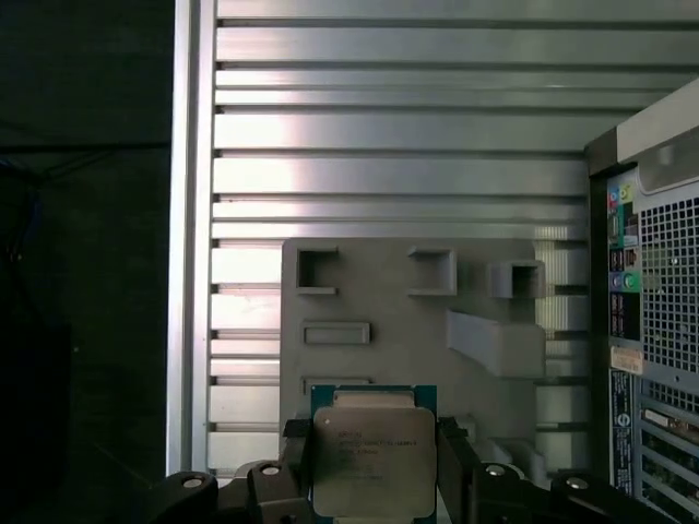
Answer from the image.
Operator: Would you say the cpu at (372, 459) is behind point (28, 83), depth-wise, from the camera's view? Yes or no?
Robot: no
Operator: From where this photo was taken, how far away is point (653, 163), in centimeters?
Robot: about 30.9 centimeters
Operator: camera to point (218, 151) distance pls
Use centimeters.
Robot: about 38.6 centimeters
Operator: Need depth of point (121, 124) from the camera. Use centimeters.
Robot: about 124.6 centimeters
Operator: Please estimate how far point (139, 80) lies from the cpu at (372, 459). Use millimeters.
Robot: about 1401 millimeters
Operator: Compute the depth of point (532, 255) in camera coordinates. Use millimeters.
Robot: about 374 millimeters
